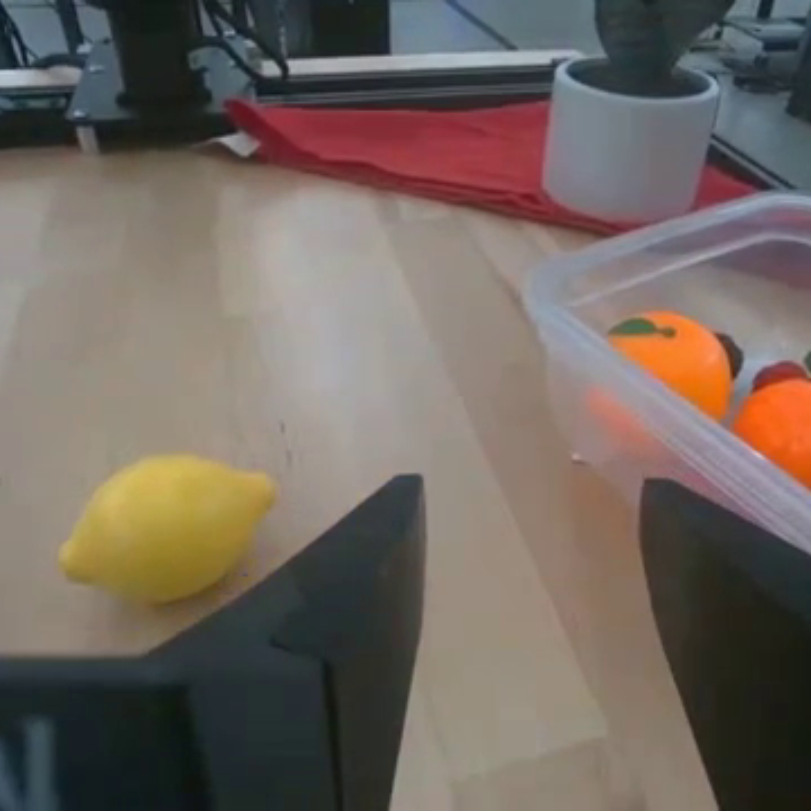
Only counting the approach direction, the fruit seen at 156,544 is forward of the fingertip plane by 0.085 metres.
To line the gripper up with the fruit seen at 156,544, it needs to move 0.098 metres left.
